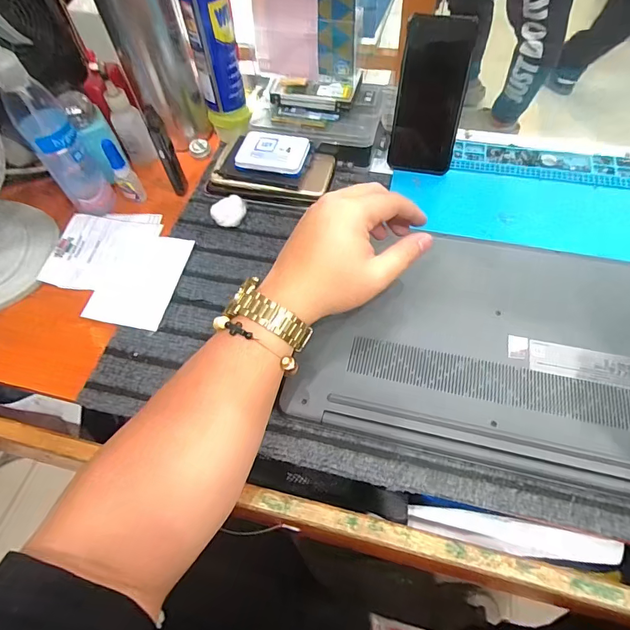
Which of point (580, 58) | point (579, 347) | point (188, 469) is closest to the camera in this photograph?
point (188, 469)

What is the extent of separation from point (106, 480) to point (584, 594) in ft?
1.140

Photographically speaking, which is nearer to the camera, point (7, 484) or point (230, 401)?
point (230, 401)

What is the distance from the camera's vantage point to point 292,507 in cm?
34.4

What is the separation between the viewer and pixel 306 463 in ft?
1.183

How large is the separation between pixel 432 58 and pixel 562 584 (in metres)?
0.503

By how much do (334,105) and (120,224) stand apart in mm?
291

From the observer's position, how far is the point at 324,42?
476 mm

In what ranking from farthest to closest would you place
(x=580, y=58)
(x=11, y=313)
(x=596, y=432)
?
(x=580, y=58) → (x=11, y=313) → (x=596, y=432)

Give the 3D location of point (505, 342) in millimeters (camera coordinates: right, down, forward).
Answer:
(174, 25, 378)

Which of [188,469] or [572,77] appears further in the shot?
[572,77]

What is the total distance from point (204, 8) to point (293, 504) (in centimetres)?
50.0

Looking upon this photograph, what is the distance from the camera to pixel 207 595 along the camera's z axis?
481 mm

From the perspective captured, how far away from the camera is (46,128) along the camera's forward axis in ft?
1.471

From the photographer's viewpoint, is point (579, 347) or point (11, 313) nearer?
point (579, 347)

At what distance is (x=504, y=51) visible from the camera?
1.607m

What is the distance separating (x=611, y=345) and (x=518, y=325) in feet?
0.265

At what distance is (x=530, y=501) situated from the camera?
0.332 meters

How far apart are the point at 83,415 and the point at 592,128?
7.348 feet

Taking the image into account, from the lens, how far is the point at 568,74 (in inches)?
71.65

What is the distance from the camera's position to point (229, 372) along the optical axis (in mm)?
309

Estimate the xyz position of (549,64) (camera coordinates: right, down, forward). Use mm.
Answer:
(786, -840, 1362)

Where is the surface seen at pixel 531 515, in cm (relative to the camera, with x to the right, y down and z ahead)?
(17.1, 15.8, 32.9)
